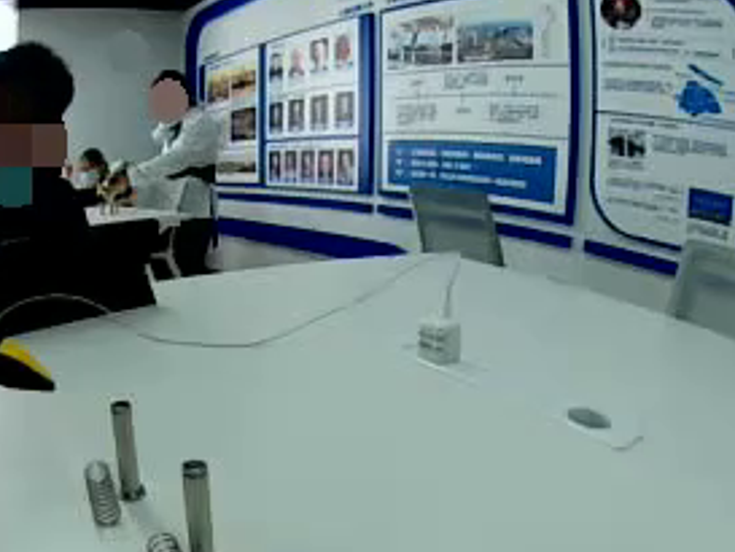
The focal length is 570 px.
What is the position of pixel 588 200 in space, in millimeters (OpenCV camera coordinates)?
(904, -343, 2213)

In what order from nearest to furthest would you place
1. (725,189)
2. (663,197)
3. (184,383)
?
1. (184,383)
2. (725,189)
3. (663,197)

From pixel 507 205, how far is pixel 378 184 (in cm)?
85.4

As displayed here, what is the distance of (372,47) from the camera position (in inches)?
119.01

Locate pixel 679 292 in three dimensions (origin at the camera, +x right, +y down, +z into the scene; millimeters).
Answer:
(568, -3, 927)

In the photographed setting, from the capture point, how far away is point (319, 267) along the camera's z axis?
104.9 cm

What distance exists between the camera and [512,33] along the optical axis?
7.723ft

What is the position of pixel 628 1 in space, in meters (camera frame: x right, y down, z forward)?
(1.055, -1.145, 1.916)

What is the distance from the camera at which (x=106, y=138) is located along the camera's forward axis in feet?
14.082

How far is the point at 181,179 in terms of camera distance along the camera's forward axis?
2.528 meters

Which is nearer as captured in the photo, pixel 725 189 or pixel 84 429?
pixel 84 429

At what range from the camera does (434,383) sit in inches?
19.72

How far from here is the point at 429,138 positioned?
2813 mm

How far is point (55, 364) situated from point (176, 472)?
0.861ft

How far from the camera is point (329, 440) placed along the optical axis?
0.378 meters

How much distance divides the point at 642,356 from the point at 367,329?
0.349m

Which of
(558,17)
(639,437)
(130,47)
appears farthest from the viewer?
(130,47)

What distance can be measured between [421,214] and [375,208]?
113.3cm

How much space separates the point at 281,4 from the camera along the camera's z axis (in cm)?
360.2

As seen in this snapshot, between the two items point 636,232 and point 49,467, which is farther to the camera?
point 636,232

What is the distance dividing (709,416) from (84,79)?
15.805 feet

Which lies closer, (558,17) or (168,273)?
(558,17)

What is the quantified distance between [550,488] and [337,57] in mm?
3276
